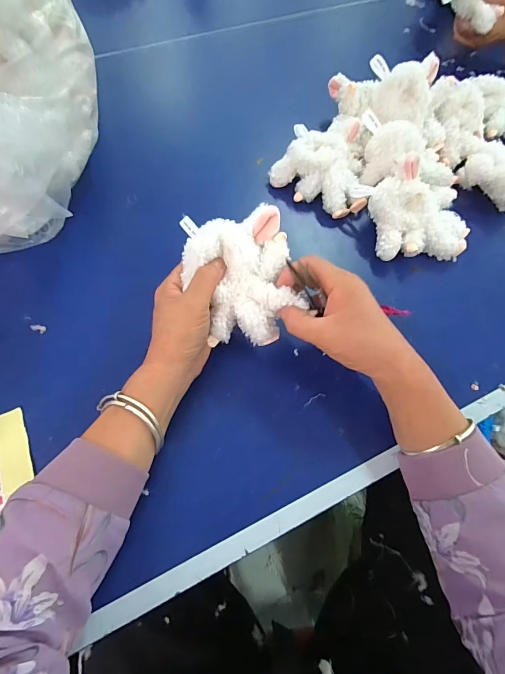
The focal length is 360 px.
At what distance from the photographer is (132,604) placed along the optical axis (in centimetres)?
29.6

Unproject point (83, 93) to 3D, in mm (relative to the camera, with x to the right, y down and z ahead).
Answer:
(-194, -279, 407)

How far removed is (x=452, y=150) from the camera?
49.6 centimetres

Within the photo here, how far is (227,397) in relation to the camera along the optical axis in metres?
0.364

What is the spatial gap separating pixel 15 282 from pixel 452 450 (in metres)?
0.485

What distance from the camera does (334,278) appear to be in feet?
1.035

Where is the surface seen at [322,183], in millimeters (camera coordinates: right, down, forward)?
(92, -200, 464)

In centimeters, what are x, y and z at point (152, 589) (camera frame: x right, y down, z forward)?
(-8.5, 21.3, 30.0)

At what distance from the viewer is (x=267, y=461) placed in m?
0.347

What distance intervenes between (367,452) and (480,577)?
124mm

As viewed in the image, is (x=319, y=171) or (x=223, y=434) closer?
(x=223, y=434)

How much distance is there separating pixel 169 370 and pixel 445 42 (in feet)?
2.605

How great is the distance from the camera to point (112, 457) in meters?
0.289

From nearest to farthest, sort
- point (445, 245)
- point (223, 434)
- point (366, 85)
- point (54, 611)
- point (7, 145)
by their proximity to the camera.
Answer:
point (54, 611) < point (7, 145) < point (223, 434) < point (445, 245) < point (366, 85)

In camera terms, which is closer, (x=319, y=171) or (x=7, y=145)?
(x=7, y=145)

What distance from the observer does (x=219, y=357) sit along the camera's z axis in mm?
375

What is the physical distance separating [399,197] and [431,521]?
1.130ft

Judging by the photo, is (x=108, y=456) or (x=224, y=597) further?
(x=224, y=597)

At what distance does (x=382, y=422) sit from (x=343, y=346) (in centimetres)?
9.9

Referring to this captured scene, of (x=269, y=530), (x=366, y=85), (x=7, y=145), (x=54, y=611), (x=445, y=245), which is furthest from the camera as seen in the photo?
(x=366, y=85)

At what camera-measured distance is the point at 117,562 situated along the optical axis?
11.74 inches

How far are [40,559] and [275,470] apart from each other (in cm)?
19.7

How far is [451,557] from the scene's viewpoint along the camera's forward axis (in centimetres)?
30.4
